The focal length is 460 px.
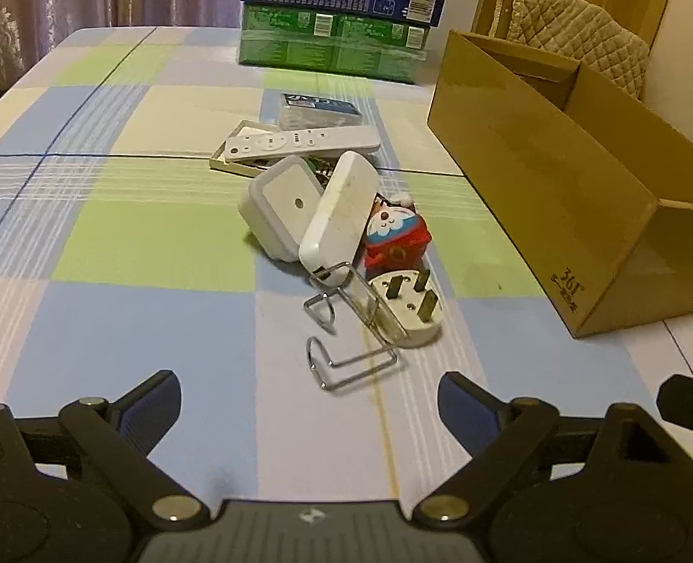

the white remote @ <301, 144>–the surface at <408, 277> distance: 18.1 cm
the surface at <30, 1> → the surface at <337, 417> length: 177.0 cm
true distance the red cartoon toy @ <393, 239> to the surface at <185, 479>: 20.1 cm
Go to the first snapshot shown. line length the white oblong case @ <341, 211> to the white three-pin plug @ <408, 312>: 8.8 cm
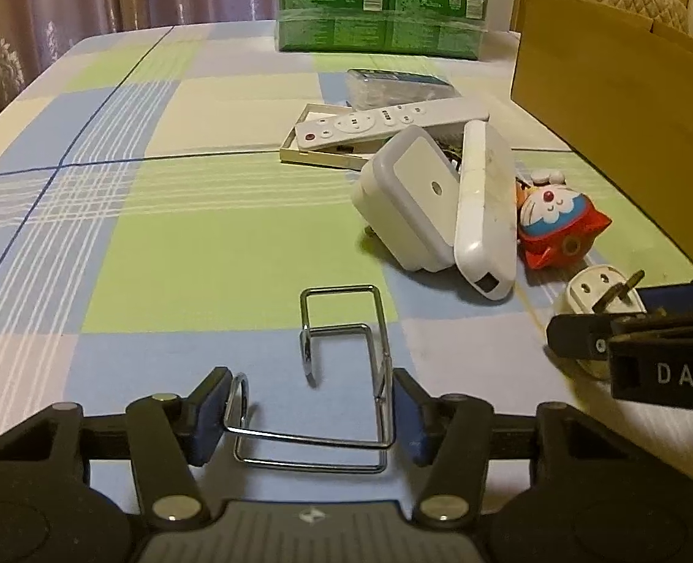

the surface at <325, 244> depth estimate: 24.5 cm
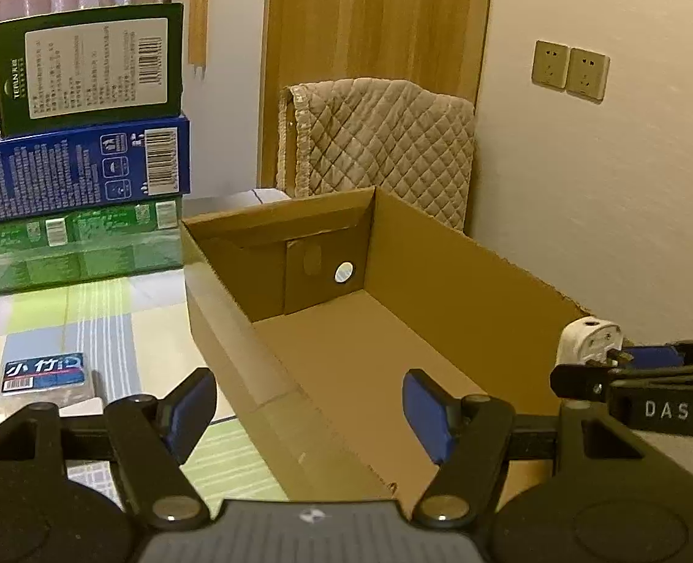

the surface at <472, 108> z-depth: 86.4 cm
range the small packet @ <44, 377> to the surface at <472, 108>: 86.5 cm
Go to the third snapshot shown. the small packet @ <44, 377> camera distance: 30.7 cm
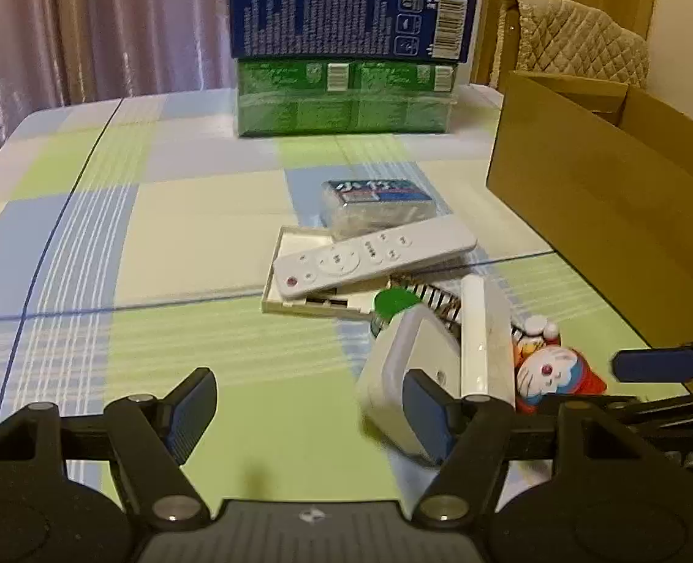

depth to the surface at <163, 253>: 33.2 cm
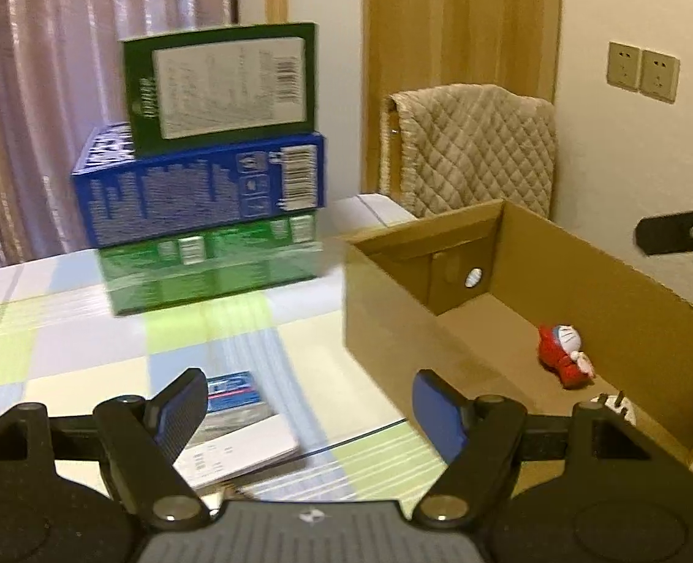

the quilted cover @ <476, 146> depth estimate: 79.5 cm
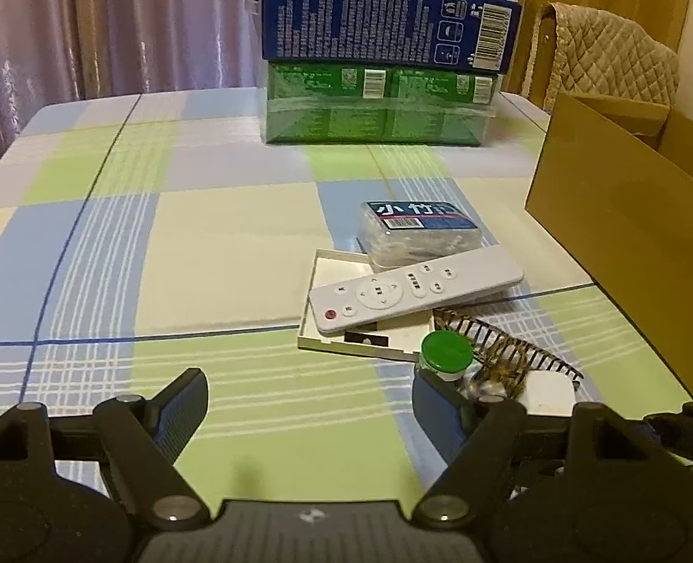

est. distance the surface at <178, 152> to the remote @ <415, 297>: 30.5 cm
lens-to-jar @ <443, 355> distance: 24.6 cm
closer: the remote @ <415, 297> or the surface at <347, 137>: the remote @ <415, 297>
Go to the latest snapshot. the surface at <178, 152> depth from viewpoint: 44.5 cm
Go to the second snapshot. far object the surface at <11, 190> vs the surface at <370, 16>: the surface at <370, 16>
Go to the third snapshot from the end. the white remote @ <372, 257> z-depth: 31.6 cm
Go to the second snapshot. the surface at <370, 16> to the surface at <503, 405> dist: 47.7 cm
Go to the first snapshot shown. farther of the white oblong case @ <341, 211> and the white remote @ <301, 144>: the white remote
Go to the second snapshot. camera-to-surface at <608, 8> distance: 37.8 cm
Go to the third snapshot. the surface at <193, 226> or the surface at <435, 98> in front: the surface at <193, 226>
